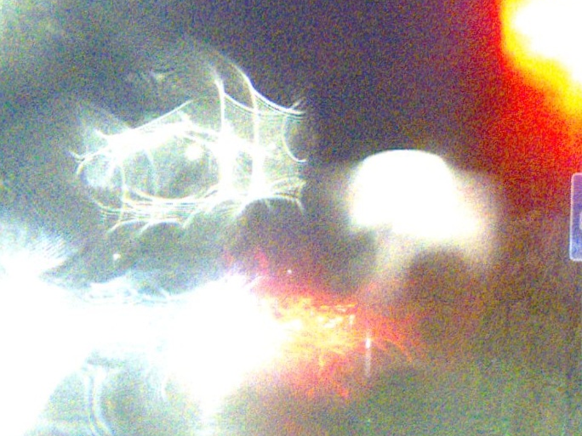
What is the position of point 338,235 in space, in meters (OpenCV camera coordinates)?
(0.84, 0.30, 24.53)

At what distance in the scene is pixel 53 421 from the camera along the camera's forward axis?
1870cm

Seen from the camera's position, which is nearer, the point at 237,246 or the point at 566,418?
the point at 566,418

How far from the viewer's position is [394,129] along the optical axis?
24.6 metres

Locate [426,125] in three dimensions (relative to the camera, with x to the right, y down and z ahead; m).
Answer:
(2.41, -1.57, 24.60)

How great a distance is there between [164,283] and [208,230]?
3401 millimetres

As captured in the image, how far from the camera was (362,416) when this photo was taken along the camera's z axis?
66.8 ft

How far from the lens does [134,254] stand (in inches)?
2768

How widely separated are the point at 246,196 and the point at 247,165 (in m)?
1.52

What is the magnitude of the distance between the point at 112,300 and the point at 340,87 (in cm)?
4709

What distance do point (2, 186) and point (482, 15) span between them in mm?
25563

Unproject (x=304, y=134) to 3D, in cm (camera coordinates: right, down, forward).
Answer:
(23, -139, 2439)

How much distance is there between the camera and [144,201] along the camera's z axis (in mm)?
70402

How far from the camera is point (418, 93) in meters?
24.5

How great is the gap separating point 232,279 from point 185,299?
8.47ft

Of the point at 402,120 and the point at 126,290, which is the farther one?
the point at 126,290

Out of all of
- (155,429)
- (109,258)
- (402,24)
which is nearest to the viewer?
(155,429)

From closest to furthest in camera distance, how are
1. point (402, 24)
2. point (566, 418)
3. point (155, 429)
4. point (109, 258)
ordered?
point (566, 418), point (155, 429), point (402, 24), point (109, 258)

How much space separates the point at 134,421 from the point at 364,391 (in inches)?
265

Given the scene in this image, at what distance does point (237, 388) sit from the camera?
7029 cm

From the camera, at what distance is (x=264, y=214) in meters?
70.8

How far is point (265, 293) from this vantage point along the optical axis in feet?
232

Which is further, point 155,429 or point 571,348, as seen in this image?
point 155,429
